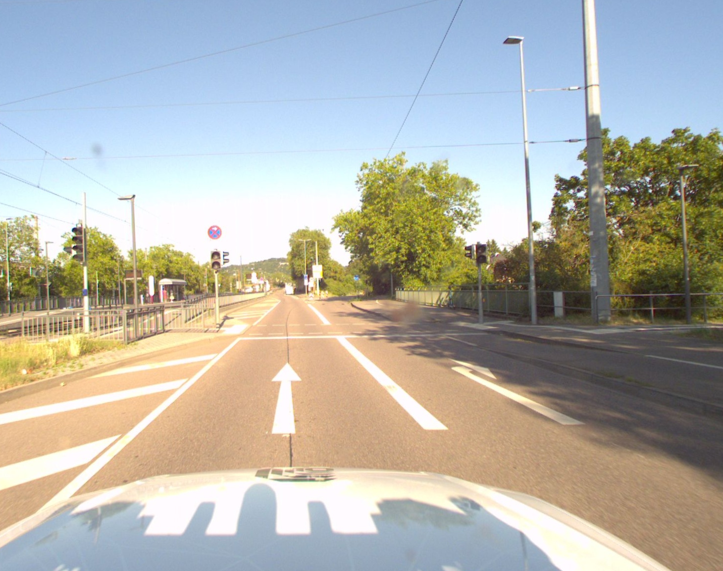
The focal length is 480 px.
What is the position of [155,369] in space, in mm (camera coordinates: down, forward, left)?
(1641, 8939, 4099)

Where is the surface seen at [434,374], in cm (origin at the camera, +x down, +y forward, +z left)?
(154, 867, -119)

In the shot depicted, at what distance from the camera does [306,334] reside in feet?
53.2

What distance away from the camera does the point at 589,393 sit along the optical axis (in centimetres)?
721

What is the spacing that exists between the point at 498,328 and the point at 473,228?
99.7 feet

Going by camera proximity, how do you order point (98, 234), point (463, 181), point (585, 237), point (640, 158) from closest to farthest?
point (585, 237) < point (640, 158) < point (463, 181) < point (98, 234)

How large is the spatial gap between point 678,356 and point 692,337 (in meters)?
2.85

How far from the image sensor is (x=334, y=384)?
7.72 metres

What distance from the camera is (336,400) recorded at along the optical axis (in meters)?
6.71

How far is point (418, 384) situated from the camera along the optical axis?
7.80m

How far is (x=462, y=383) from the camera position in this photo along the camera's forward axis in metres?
8.00

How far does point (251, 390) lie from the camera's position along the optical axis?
720 centimetres

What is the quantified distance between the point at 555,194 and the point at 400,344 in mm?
19640

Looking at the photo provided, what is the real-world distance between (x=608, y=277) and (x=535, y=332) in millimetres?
3300

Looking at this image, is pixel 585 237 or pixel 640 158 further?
pixel 640 158

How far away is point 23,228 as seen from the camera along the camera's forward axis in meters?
49.3

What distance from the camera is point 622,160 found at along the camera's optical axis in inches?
1119

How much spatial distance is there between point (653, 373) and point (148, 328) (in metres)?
12.7

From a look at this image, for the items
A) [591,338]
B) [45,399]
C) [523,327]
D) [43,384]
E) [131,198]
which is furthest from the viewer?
[523,327]

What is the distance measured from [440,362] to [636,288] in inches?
423

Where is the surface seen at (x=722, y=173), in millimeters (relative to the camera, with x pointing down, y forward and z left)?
(-4649, 22830, -14818)

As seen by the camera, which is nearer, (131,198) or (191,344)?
(191,344)

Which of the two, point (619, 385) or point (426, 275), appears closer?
point (619, 385)
